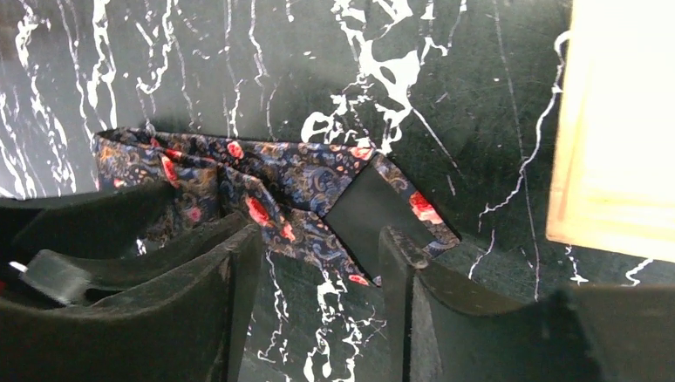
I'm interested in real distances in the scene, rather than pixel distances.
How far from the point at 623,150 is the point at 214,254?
0.131 metres

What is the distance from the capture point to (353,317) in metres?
0.230

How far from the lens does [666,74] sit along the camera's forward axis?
0.362ft

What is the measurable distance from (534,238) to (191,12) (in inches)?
8.23

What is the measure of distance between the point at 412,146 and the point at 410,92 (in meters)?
0.023

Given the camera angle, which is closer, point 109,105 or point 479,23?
point 479,23

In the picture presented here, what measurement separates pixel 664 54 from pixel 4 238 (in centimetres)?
25.7

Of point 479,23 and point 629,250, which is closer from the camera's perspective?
point 629,250

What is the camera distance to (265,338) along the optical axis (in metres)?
0.293

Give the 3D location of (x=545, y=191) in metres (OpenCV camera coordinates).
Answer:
(0.080, 0.000, 0.145)

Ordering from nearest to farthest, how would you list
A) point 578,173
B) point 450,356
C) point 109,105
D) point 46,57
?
1. point 450,356
2. point 578,173
3. point 109,105
4. point 46,57

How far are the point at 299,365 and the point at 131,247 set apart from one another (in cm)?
14.7

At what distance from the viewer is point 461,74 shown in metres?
0.146

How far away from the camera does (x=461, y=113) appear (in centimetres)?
15.2

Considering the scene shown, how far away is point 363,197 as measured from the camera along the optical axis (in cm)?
19.2

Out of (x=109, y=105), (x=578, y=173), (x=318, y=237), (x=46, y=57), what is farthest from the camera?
(x=46, y=57)

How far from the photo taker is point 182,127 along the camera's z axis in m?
0.251

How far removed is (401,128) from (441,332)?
11.2 cm

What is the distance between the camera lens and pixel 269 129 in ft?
0.690

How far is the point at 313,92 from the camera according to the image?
186mm

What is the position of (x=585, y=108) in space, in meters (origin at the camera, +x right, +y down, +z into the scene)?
(0.058, -0.019, 0.087)

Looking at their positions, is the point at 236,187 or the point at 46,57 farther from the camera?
the point at 46,57

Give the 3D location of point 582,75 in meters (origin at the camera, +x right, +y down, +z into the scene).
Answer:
(0.056, -0.027, 0.086)
